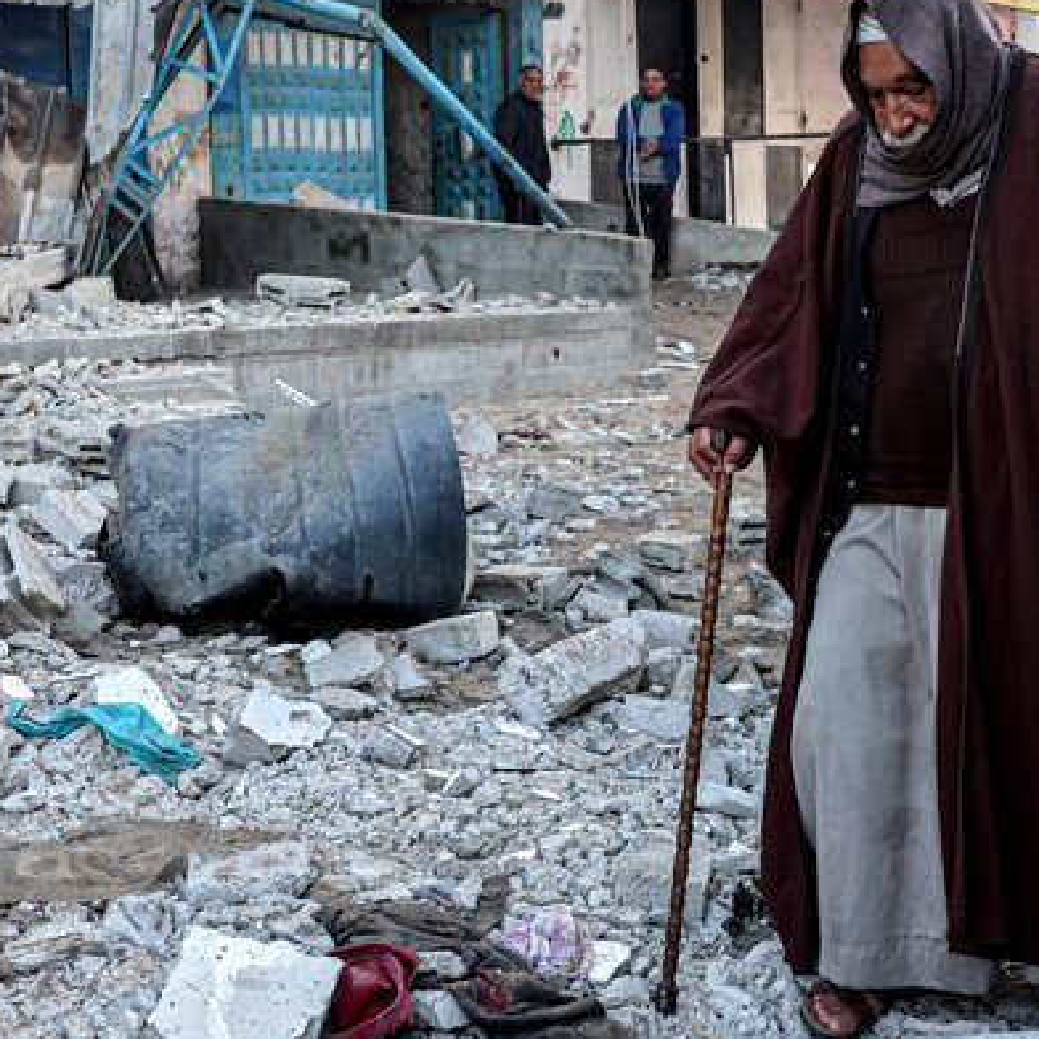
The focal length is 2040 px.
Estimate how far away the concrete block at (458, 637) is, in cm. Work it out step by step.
Endpoints: (404, 647), (499, 622)
True size ~ 28.6 cm
Apparent size = sqrt((499 - 404)**2 + (647 - 622)**2) = 98 px
Depth = focal length * true size / apparent size = 2040 * 28.6 / 98 = 595.3 cm
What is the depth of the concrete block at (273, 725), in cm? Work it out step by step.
Endpoints: (229, 725), (332, 725)
True size ~ 25.9 cm
Apparent size = 332 - 229 = 103 px
Depth = focal length * true size / apparent size = 2040 * 25.9 / 103 = 513.0 cm
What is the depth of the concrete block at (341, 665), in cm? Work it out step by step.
Endpoints: (304, 663), (388, 659)
True size ~ 23.6 cm
Apparent size = sqrt((388 - 304)**2 + (663 - 659)**2) = 84 px
Depth = focal length * true size / apparent size = 2040 * 23.6 / 84 = 573.1 cm
